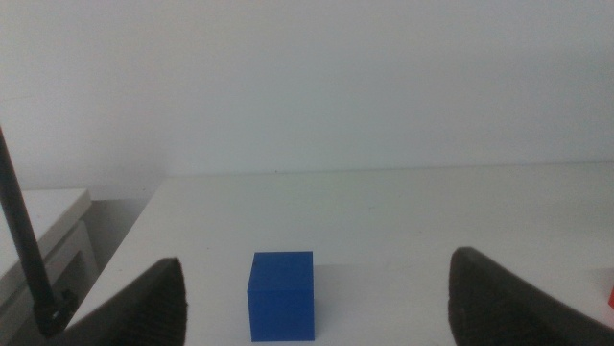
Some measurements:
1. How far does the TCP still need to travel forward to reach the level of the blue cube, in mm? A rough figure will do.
167
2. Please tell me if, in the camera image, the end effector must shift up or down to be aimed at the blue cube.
down
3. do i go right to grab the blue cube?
No
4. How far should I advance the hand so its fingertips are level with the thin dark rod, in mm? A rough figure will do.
258
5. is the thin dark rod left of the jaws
Yes
